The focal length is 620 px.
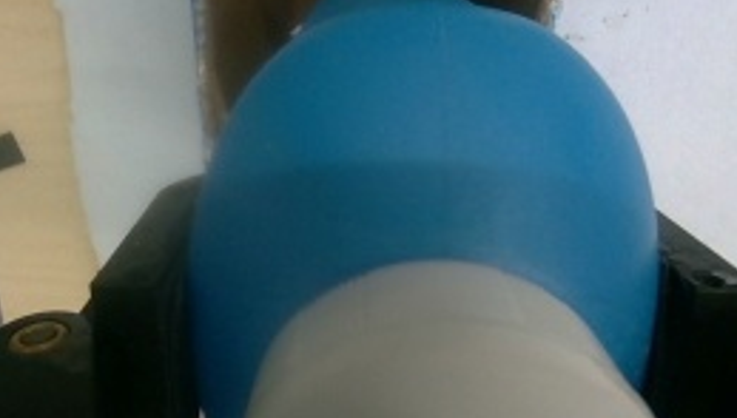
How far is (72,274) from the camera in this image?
15.96 inches

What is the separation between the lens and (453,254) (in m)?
0.069

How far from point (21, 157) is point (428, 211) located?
38.4 cm

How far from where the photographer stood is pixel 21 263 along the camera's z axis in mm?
406

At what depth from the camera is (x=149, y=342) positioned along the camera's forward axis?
2.84 inches

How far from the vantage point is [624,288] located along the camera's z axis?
0.257ft

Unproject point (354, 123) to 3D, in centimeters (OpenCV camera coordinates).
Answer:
(-0.2, -1.0, 7.2)

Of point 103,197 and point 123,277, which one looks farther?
point 103,197

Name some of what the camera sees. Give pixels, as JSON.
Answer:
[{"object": "white cap", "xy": [451, 402]}]

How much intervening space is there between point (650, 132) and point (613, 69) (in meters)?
0.044

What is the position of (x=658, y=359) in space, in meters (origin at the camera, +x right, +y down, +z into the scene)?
(0.038, 0.020, 0.085)

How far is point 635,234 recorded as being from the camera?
0.263ft

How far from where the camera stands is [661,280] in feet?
0.279

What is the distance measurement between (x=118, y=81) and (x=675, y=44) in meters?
0.312

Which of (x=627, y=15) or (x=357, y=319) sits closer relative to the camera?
(x=357, y=319)

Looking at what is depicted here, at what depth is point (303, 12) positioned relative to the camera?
0.330 meters

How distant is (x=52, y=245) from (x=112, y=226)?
0.172 feet
